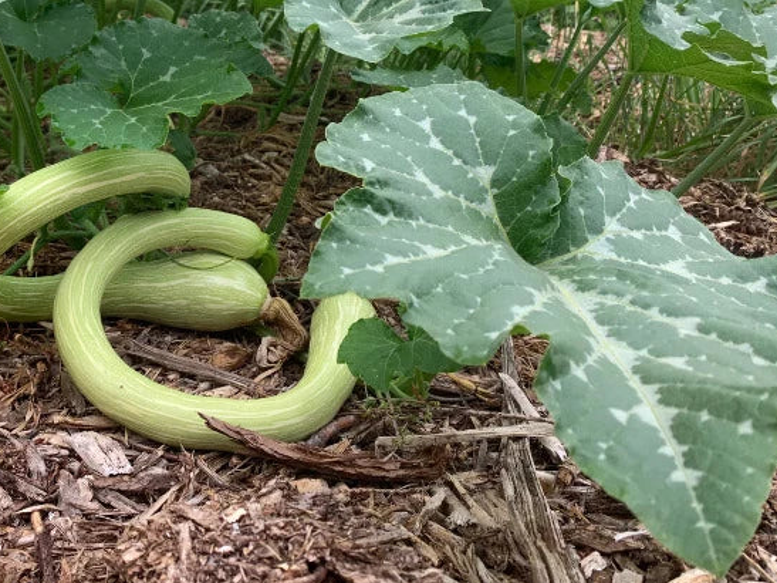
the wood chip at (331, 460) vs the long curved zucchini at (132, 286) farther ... the long curved zucchini
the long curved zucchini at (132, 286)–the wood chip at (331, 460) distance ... 28 cm
